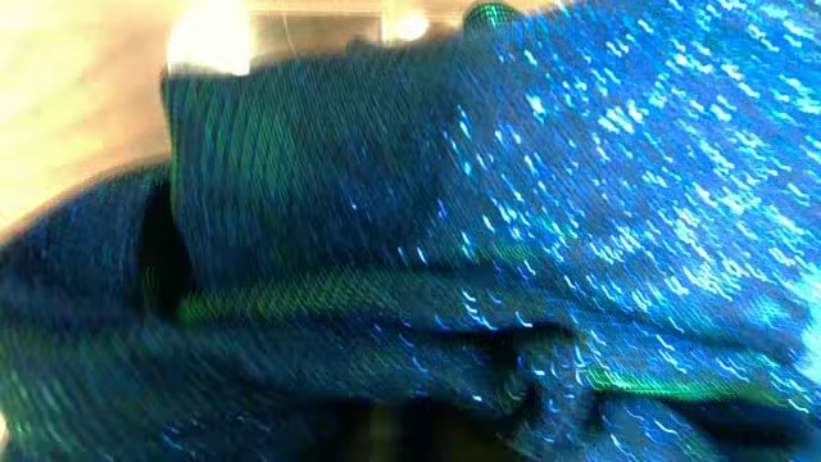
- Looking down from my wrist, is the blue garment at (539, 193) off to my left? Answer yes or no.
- no
